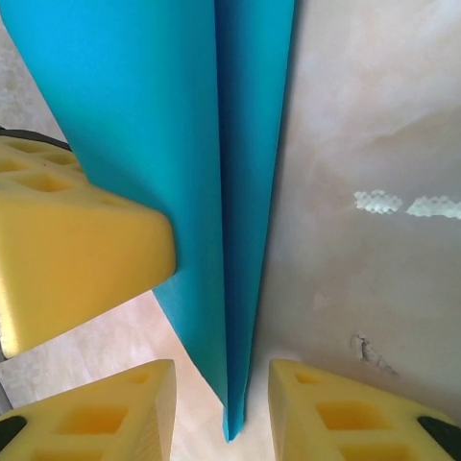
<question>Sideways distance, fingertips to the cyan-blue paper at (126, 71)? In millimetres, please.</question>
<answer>Left: 19 millimetres</answer>
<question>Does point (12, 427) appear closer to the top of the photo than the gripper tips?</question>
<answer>No</answer>
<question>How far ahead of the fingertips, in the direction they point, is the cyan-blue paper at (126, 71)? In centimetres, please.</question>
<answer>Around 1.0 centimetres</answer>
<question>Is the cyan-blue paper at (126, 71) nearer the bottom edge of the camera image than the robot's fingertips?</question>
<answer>No</answer>
